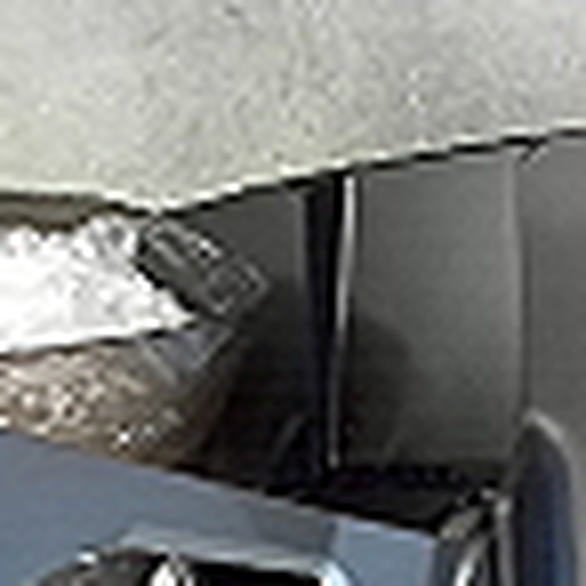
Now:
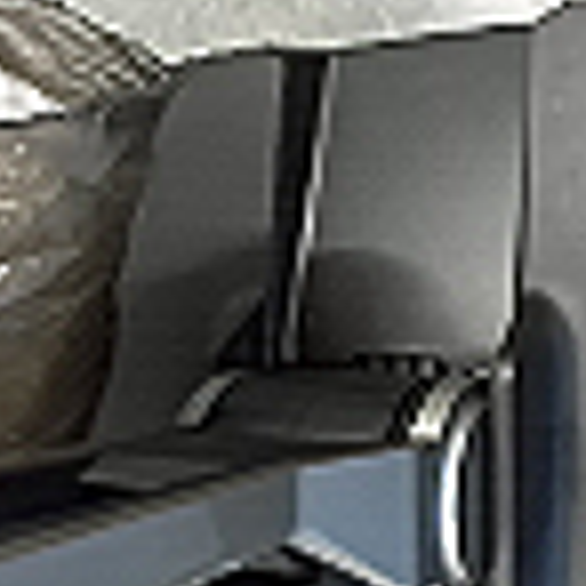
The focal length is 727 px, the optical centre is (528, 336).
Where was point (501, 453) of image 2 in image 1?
[505, 575]
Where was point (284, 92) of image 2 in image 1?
[307, 221]
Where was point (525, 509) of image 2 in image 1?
out of view
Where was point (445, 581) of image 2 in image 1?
out of view
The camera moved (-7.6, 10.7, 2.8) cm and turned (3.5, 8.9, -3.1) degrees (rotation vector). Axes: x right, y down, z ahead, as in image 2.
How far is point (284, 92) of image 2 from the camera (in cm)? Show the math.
In image 1: (307, 221)
Lens distortion: small
With the camera's turn undone = (307, 221) rotated by (-3.5, -8.9, 3.1) degrees = (185, 245)
Disparity in y = 245 - 92 = 153 px
Pixels from centre = 245 - 336 = -91 px
Depth = (focal length * move down - pixels from centre * move ahead) / disparity = (727 * 10.7 - (-91) * 2.8) / 153 = (7778.9 - (-254.8)) / 153 = 8033.7 / 153 = 52.5 cm
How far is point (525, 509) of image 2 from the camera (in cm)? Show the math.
In image 1: out of view, so can't triangulate
Depth by eye ~ 41.0 cm
